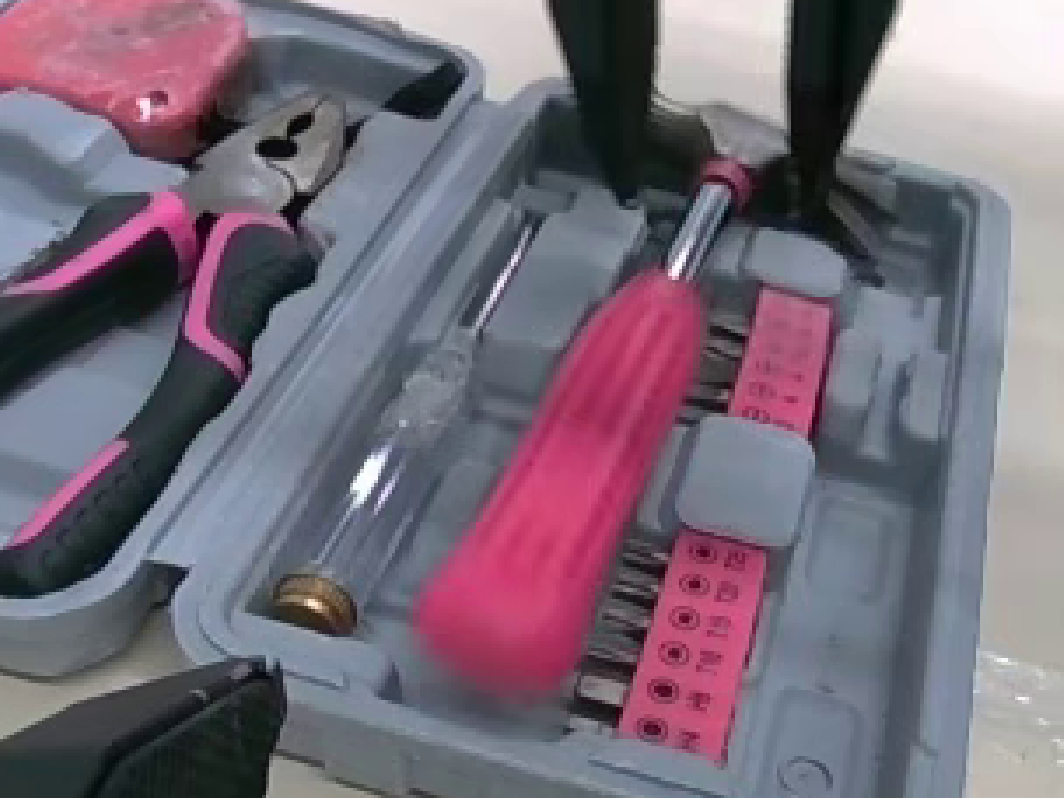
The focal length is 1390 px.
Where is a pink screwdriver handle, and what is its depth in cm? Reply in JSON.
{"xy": [509, 603], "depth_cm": 20.3}
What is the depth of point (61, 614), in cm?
20.8
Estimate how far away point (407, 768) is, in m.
0.205
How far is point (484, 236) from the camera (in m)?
0.293
